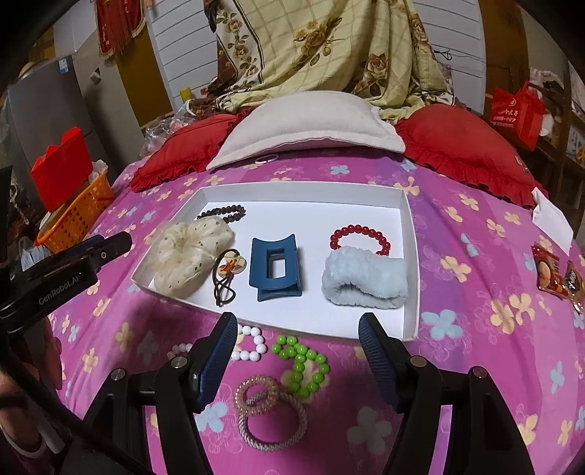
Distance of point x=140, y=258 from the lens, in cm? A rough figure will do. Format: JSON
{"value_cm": 32}

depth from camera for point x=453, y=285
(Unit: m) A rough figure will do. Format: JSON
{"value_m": 0.20}

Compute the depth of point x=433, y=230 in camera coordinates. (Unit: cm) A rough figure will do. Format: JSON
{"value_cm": 25}

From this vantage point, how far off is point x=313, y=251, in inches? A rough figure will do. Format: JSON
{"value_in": 10}

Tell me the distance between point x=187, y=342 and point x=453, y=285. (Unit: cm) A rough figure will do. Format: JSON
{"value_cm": 29}

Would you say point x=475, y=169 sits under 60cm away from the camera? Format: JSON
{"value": true}

